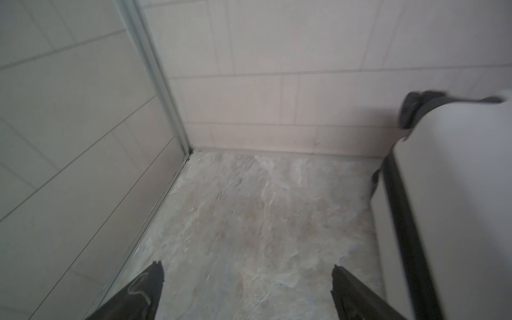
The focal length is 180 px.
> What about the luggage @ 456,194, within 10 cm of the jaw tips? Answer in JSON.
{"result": false}
